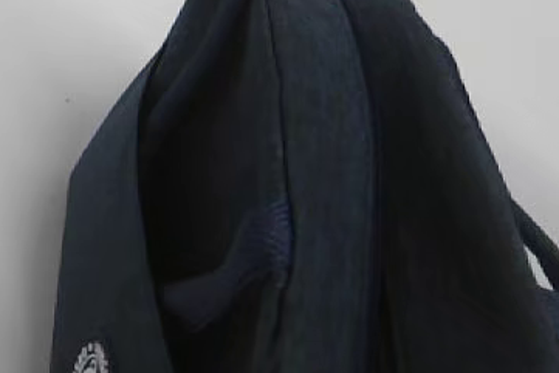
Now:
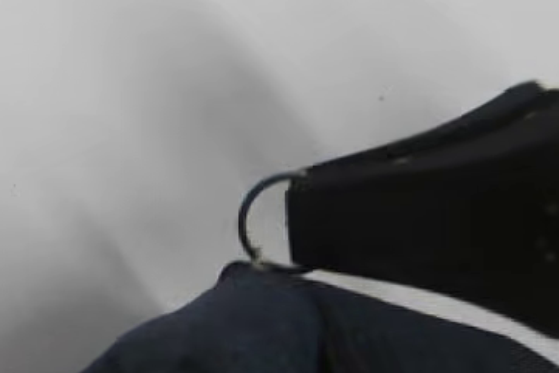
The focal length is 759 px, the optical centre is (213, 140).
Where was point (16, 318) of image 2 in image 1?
[78, 71]
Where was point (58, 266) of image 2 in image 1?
[110, 50]
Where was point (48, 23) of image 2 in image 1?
out of view
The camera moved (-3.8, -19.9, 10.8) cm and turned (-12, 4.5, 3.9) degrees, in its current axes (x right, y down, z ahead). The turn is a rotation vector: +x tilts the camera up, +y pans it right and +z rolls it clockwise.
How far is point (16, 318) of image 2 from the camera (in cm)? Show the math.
Match in image 1: (78, 71)
Lens distortion: small
With the camera's turn undone = (78, 71) rotated by (12, -4.5, -3.9) degrees = (-2, -85)
Shift in y = -85 - 318 = -403 px
Pixels from centre = -85 - 140 = -225 px
Depth = (focal length · move down - pixels from centre · move ahead) / shift = (759 · (-19.9) - (-225) · 10.8) / (-403) = (-15104.1 - (-2430)) / (-403) = -12674.1 / (-403) = 31.4 cm
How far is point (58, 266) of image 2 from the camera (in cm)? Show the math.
Match in image 1: (110, 50)
Lens distortion: small
With the camera's turn undone = (110, 50) rotated by (12, -4.5, -3.9) degrees = (30, -110)
Shift in y = -110 - 266 = -376 px
Pixels from centre = -110 - 140 = -250 px
Depth = (focal length · move down - pixels from centre · move ahead) / shift = (759 · (-19.9) - (-250) · 10.8) / (-376) = (-15104.1 - (-2700)) / (-376) = -12404.1 / (-376) = 33.0 cm
